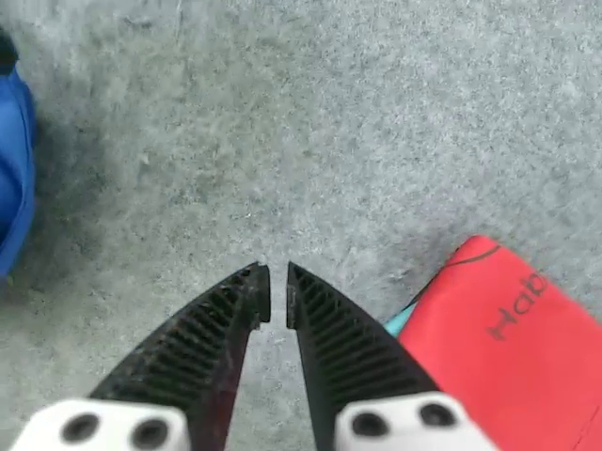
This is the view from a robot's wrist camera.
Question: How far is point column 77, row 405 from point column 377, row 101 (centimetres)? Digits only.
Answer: 23.4

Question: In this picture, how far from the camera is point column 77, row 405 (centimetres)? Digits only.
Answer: 7.5

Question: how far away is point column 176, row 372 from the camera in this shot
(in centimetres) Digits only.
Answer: 8.9

